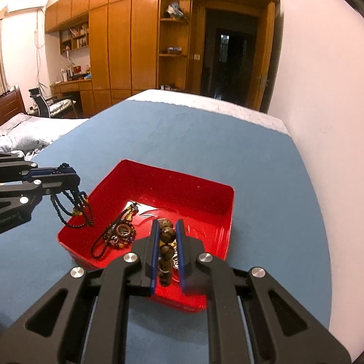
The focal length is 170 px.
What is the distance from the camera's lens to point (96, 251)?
26.4 centimetres

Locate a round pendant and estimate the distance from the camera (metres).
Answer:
(122, 232), 0.287 metres

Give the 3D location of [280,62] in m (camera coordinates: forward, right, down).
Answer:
(1.086, 0.931, -1.074)

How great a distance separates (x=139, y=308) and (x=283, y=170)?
56.7 centimetres

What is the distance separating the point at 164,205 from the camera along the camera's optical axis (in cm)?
36.3

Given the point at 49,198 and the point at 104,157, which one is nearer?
the point at 49,198

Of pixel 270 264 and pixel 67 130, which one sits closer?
pixel 270 264

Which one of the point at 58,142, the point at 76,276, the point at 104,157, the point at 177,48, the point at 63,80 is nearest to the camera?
the point at 76,276

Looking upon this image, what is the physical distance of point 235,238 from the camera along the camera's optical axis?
0.32 meters

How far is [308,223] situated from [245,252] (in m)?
0.23

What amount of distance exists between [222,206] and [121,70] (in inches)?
89.03

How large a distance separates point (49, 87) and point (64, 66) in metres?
0.51

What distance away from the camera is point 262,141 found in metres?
0.66

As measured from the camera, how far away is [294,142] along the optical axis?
0.80 meters

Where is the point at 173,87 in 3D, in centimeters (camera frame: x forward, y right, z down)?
(201.0, -9.1, -123.3)

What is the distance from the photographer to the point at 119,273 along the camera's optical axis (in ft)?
0.21

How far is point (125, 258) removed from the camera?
75mm

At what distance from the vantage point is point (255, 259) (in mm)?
284
